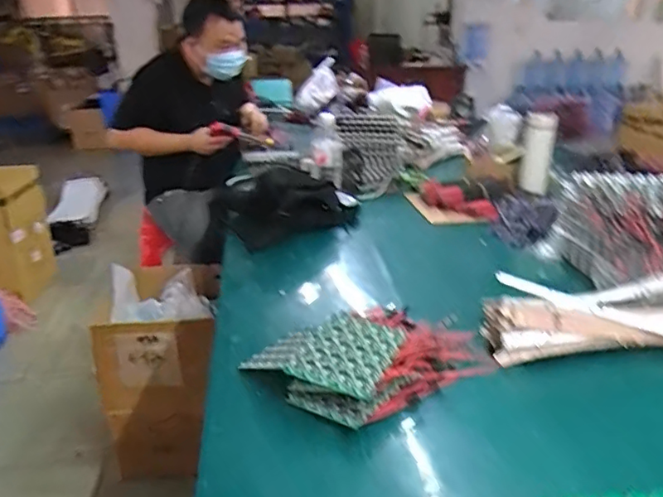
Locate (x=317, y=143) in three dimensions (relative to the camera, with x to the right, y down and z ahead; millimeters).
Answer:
(-35, -270, 1435)

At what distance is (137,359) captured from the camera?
1.415 metres

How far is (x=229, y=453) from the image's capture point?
22.68 inches

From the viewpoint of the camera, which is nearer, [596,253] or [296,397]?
[296,397]

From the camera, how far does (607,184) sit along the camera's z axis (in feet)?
3.600

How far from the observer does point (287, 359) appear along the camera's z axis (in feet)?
2.250

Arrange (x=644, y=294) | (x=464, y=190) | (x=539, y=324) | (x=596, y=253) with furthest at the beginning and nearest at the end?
(x=464, y=190) > (x=596, y=253) > (x=644, y=294) > (x=539, y=324)

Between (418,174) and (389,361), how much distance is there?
1185mm

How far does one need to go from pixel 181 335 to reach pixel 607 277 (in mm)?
983

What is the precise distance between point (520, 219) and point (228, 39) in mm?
1150

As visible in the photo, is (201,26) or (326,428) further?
(201,26)

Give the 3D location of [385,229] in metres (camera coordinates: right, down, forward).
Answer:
(0.128, -0.044, 1.309)

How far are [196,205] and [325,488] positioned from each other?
1527 mm

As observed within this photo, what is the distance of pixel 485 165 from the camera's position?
5.169 feet

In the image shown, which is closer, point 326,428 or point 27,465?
point 326,428

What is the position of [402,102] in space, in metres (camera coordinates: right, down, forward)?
(0.337, -0.695, 2.644)

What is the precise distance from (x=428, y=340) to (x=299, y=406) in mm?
194

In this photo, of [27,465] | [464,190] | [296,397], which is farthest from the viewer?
[27,465]

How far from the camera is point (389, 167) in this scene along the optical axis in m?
1.626

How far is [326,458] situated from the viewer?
59.0cm

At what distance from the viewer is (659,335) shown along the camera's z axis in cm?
76.0

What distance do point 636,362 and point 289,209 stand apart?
27.38 inches

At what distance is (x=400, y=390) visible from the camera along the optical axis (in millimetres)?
676
